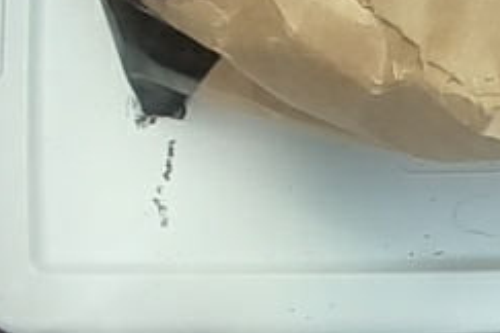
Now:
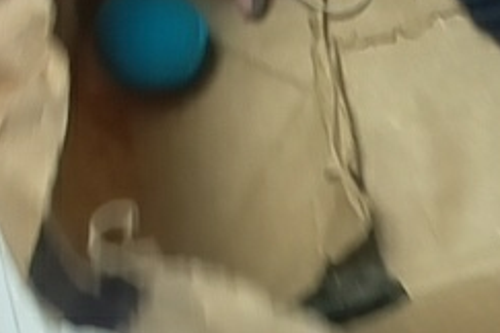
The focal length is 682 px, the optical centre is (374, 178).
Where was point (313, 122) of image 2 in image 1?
out of view
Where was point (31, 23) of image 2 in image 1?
out of view
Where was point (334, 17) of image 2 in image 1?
out of view
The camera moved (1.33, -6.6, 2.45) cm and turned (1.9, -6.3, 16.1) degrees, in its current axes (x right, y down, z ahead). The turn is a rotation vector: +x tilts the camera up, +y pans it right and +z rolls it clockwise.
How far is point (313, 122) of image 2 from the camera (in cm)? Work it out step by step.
Same point in image 1: out of view, so can't triangulate
Depth ≈ 26.5 cm
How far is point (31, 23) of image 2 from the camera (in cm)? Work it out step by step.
Same point in image 1: out of view, so can't triangulate
Depth ≈ 17.6 cm
